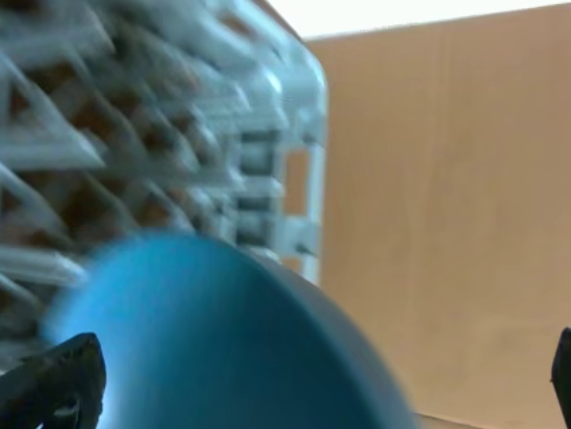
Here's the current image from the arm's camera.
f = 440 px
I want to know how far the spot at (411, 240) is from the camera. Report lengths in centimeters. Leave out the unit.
43.8
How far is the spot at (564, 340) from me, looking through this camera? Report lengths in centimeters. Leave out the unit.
8.4
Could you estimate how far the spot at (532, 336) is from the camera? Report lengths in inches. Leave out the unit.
14.6
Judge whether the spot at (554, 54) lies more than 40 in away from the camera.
no
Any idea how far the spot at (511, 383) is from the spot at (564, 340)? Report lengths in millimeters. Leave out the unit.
352
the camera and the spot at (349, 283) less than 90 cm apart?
yes
